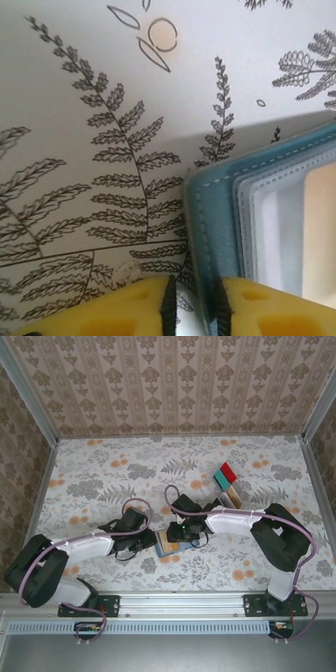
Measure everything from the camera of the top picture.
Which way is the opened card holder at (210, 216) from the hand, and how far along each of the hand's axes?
right by 0.3 cm, up by 2.0 cm and forward by 0.5 cm
